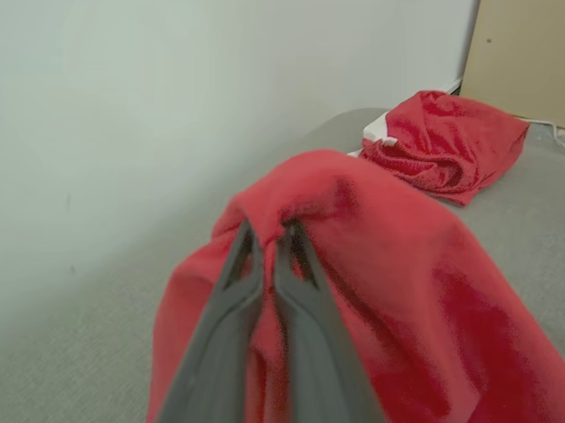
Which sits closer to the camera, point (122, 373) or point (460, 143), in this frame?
point (122, 373)
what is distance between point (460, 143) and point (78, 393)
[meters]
0.408
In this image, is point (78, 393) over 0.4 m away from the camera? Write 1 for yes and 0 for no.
0
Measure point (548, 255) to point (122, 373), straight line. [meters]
0.360
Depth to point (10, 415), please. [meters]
0.260
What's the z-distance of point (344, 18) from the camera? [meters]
0.744
